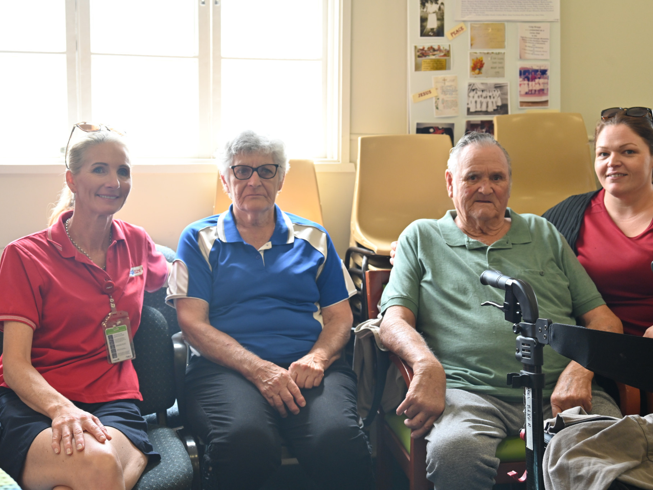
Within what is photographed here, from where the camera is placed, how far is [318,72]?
3164 millimetres

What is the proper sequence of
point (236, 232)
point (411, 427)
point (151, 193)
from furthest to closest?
point (151, 193) → point (236, 232) → point (411, 427)

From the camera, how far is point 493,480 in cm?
148

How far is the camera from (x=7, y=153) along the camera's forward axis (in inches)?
112

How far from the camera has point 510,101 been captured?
314 centimetres

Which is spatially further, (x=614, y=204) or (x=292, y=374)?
(x=614, y=204)

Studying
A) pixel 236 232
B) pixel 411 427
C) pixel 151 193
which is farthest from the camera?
pixel 151 193

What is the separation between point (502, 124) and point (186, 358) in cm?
217

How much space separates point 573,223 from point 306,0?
1.98m

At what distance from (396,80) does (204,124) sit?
1118mm

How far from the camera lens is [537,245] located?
1943 millimetres

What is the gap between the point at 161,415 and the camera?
5.96 feet

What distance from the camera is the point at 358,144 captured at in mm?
2917

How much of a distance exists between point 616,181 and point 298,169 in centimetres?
149

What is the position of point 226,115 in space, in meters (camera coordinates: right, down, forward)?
(-0.57, -0.74, 3.07)

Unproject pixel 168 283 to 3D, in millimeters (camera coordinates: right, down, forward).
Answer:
(-571, 138, 1943)

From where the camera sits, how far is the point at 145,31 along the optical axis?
2972mm

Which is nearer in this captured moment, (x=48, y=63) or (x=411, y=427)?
(x=411, y=427)

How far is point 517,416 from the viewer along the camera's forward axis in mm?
1614

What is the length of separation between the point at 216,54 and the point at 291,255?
1.53 meters

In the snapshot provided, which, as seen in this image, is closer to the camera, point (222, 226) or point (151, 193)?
point (222, 226)

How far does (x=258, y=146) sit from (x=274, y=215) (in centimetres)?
28

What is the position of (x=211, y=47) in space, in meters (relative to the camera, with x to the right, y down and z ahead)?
(-0.64, -1.09, 2.98)
